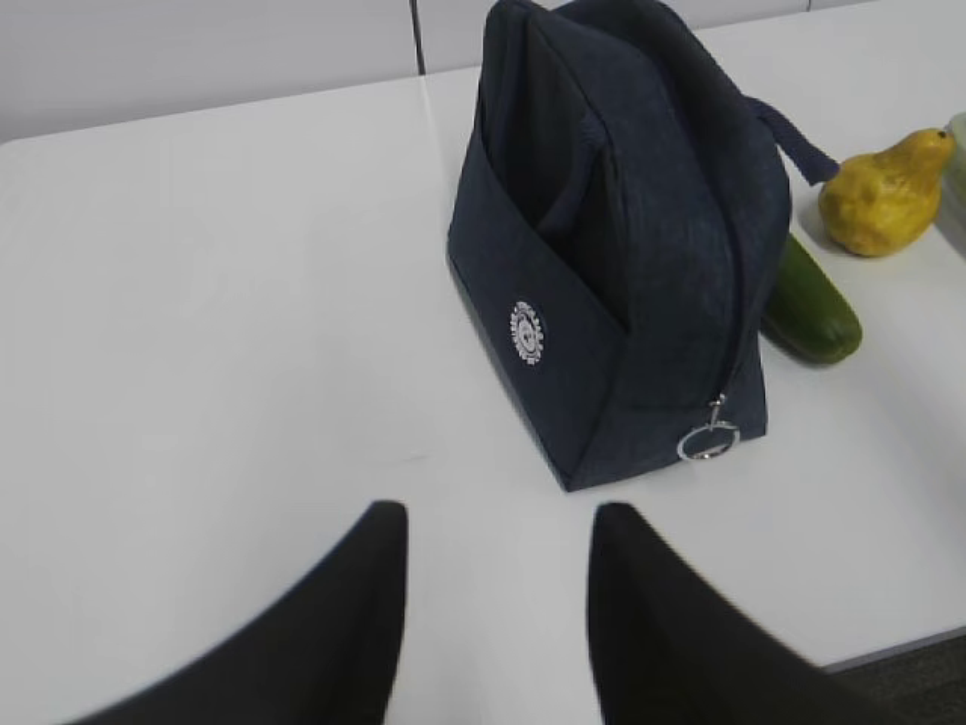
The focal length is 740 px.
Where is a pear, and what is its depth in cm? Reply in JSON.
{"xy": [880, 203], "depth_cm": 49.4}
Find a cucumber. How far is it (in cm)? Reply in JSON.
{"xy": [809, 317], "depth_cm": 43.7}
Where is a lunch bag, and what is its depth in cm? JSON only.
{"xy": [619, 230], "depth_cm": 29.1}
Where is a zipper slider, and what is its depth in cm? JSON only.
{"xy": [713, 438], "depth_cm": 37.5}
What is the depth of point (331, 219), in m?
0.59
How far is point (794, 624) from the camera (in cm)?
36.3
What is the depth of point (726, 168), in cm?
30.2
